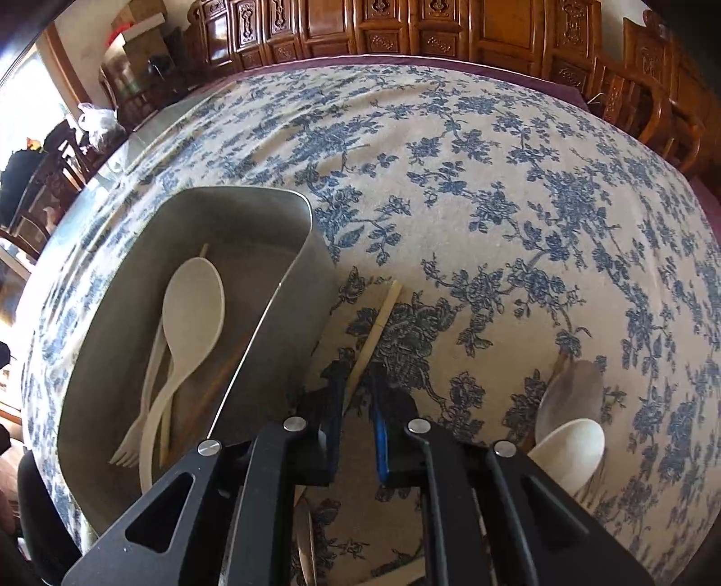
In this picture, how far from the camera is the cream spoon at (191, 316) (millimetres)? Around 137 millimetres.
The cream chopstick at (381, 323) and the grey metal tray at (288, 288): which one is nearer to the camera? The grey metal tray.
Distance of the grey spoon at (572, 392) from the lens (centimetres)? Around 9.4 centimetres.
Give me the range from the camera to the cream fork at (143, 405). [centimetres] Around 12.3 centimetres.
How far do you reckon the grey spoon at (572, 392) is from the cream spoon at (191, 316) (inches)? Around 7.8 inches.
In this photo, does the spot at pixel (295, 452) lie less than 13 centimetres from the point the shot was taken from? Yes.
